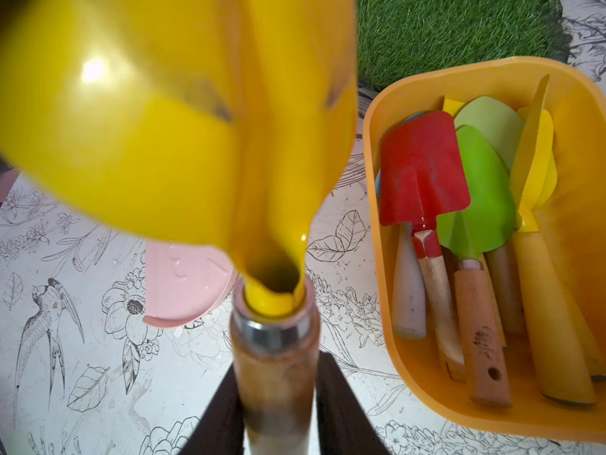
measured depth of point (470, 356) (inches): 6.9
farther from camera (point (320, 299) vs point (138, 271)): point (138, 271)
point (192, 411) → point (387, 200) length (inches): 10.4
